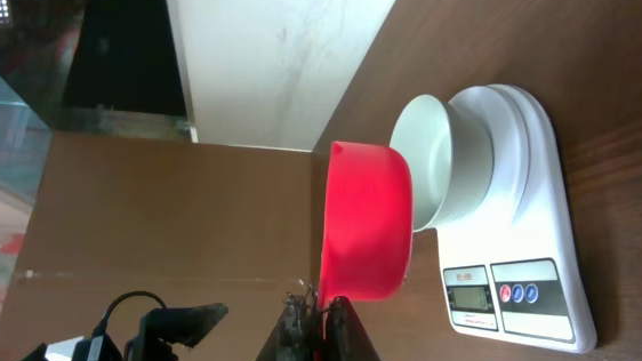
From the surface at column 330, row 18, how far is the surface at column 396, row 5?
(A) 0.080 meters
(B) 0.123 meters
(B)

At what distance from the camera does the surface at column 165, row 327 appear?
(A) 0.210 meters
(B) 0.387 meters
(B)

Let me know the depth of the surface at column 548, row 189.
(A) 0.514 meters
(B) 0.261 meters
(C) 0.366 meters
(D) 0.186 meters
(B)

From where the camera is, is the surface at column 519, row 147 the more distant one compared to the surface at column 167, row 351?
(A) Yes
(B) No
(B)

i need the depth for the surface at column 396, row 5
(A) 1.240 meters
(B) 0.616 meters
(B)

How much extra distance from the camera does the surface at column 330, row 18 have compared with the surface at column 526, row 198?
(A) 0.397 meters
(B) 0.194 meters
(A)

